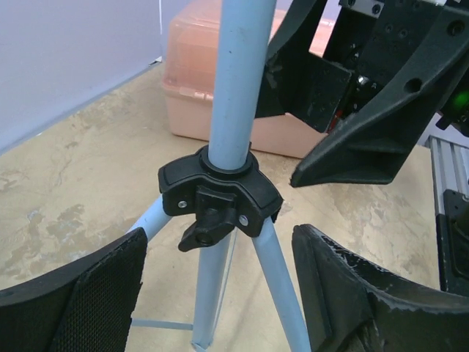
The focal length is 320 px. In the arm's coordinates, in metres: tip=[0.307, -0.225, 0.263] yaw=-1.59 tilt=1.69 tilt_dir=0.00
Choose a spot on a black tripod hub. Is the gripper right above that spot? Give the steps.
Black tripod hub: at (232, 198)
Where the gripper would land: (224, 232)
Error right in the picture ~ 0.003 m
Error up in the picture ~ 0.006 m
Picture right, in the arm's axes = (cos(yaw), sin(yaw)) = (cos(-1.59), sin(-1.59)) = (-0.019, -1.000)
Picture up, in the arm's axes = (-sin(yaw), cos(yaw)) = (1.000, -0.019)
Move = error right * picture right + error up * picture up = 0.003 * (-0.019, -1.000) + 0.006 * (1.000, -0.019) = (0.006, -0.003) m
New position = tip + move = (0.307, -0.225) + (0.006, -0.003) = (0.313, -0.228) m
Distance to move = sqrt(0.006**2 + (-0.003)**2) = 0.007 m
Lined up (within 0.02 m)? 0.007 < 0.02, so yes
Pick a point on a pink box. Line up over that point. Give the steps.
Pink box: at (282, 136)
Where the gripper would land: (224, 232)
Error right in the picture ~ 0.104 m
Error up in the picture ~ 0.383 m
Picture right, in the arm's axes = (cos(yaw), sin(yaw)) = (cos(-1.59), sin(-1.59)) = (-0.019, -1.000)
Picture up, in the arm's axes = (-sin(yaw), cos(yaw)) = (1.000, -0.019)
Move = error right * picture right + error up * picture up = 0.104 * (-0.019, -1.000) + 0.383 * (1.000, -0.019) = (0.381, -0.111) m
New position = tip + move = (0.307, -0.225) + (0.381, -0.111) = (0.688, -0.336) m
Distance to move = sqrt(0.381**2 + (-0.111)**2) = 0.397 m
Lined up before the move (within 0.02 m)? 0.397 >= 0.02, so no
